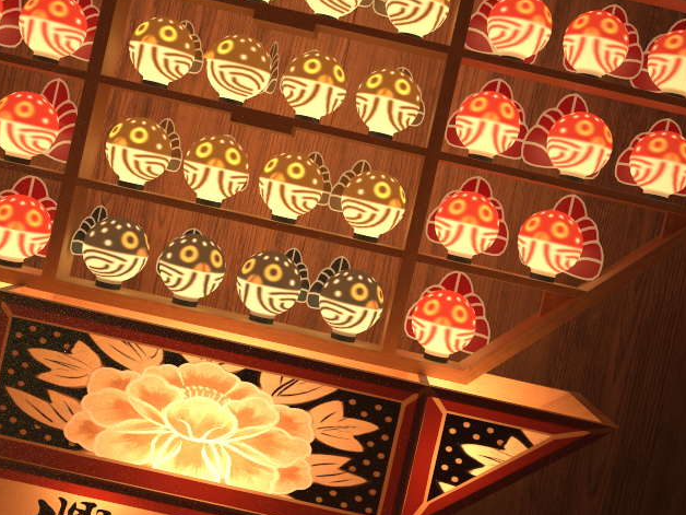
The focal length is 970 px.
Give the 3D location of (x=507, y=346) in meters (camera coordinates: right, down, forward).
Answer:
(0.35, 0.19, 2.04)

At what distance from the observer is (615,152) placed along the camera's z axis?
8.63ft

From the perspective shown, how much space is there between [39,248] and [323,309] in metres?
0.62

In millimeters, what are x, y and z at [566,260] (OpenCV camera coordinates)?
(471, 7, 2026)

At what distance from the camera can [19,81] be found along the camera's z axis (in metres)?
2.65

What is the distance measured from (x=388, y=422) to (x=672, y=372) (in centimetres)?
110

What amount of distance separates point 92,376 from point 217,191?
451mm

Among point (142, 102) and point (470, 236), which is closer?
point (470, 236)

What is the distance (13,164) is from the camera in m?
2.03

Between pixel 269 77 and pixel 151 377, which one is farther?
pixel 269 77

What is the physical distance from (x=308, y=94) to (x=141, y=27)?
38 cm

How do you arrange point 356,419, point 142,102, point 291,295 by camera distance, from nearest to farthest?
point 356,419, point 291,295, point 142,102

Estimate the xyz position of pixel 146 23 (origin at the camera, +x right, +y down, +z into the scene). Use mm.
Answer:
(-412, -492, 2024)

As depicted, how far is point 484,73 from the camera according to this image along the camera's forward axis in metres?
2.62

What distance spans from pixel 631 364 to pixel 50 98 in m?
1.67

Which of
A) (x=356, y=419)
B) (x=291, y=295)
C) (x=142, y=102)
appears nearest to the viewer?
(x=356, y=419)

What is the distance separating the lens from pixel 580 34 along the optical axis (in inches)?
78.8

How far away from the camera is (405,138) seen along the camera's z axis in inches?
104

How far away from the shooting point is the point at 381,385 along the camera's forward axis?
6.30 feet

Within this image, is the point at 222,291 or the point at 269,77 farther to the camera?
the point at 222,291

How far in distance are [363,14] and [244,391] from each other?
3.89ft

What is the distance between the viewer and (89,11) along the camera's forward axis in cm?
213

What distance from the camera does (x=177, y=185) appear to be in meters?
2.66
